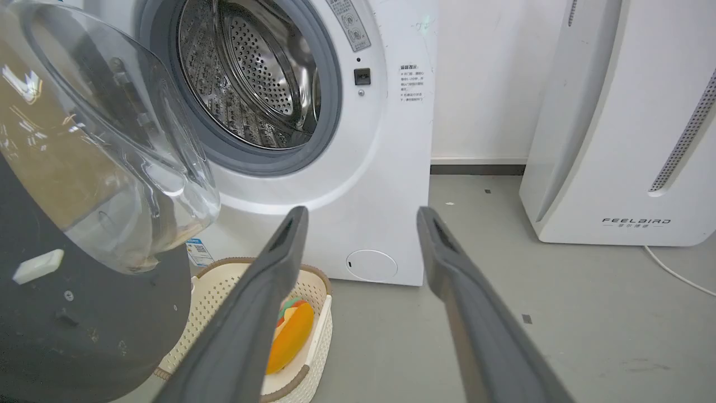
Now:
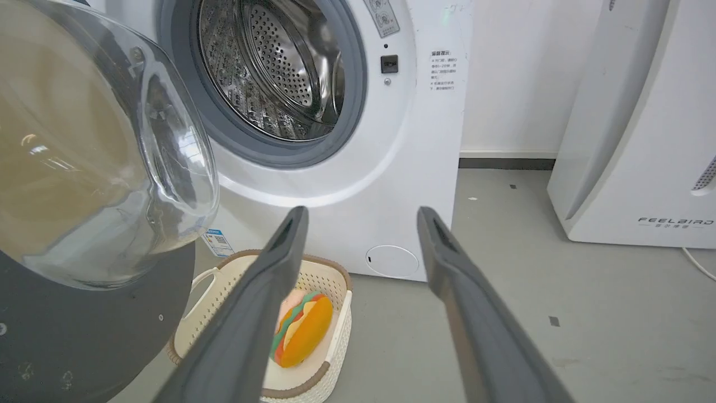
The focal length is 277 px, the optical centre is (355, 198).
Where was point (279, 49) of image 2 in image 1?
[260, 59]
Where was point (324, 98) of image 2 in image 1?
[305, 107]
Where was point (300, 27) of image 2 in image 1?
[280, 39]
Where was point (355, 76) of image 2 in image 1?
[330, 88]
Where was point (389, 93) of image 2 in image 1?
[363, 103]
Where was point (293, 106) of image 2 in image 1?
[274, 115]
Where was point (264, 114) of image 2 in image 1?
[244, 123]
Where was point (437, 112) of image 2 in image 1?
[408, 121]
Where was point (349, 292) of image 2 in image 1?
[329, 296]
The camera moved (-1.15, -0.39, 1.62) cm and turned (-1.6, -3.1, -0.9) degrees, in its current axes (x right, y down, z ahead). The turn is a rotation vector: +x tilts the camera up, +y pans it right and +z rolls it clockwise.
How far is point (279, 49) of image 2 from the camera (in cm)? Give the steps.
Match in image 1: (260, 59)
Lens distortion: small
With the camera's turn undone = (260, 59) rotated by (1.6, 3.1, 0.9) degrees = (277, 50)
Parallax in x = 277 - 279 = -2 px, too small to triangulate
Estimated depth ~ 74.6 cm
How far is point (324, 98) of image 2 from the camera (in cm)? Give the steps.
Match in image 1: (305, 107)
Lens distortion: small
With the camera's turn undone = (305, 107) rotated by (1.6, 3.1, 0.9) degrees = (321, 98)
Parallax in x = 321 - 324 = -3 px, too small to triangulate
Estimated depth ~ 81.5 cm
